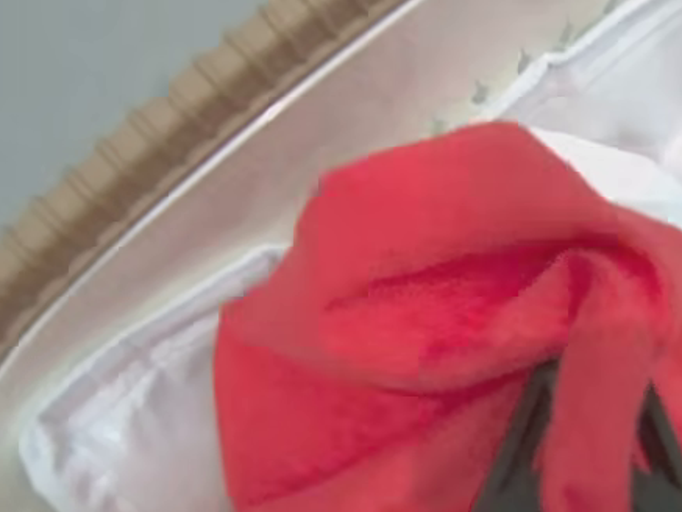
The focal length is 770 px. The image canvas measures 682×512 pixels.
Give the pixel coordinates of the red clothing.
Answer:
(381, 451)

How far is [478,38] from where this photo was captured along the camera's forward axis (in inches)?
7.93

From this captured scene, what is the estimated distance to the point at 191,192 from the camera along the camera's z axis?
0.603ft

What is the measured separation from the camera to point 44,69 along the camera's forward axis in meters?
0.347

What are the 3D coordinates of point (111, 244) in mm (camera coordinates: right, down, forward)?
(-45, -2, 179)

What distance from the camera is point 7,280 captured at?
16.8 centimetres

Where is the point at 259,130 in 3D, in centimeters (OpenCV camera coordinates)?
(-1.6, -2.7, 18.8)

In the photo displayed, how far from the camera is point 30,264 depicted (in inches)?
6.71

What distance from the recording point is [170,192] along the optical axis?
7.18 inches

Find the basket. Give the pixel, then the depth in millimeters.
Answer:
(36, 250), 170 millimeters

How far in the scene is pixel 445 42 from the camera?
199mm

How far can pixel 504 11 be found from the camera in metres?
0.200
